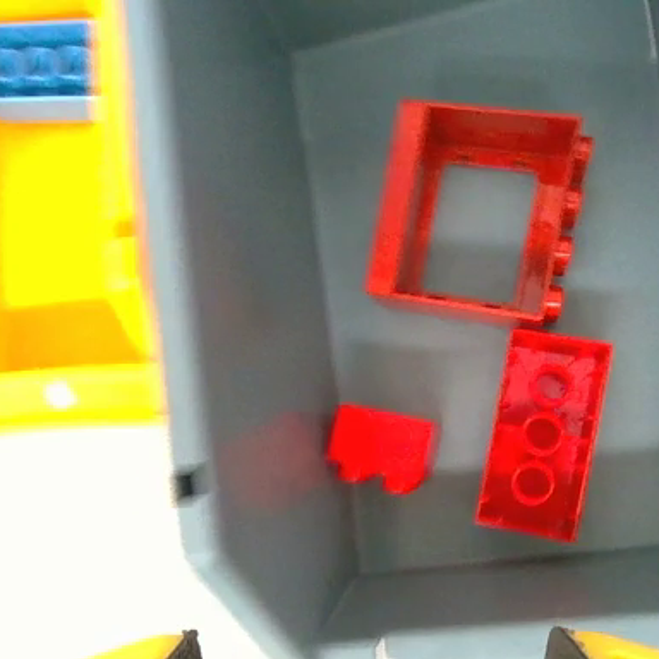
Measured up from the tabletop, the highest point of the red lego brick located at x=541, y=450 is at 26mm.
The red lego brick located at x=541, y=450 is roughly 32mm across.
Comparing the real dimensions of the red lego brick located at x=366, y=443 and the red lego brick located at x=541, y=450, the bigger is the red lego brick located at x=541, y=450.
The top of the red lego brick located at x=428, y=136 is 37mm above the tabletop.
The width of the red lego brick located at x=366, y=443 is 22mm.
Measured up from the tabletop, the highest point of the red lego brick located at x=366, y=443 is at 35mm.
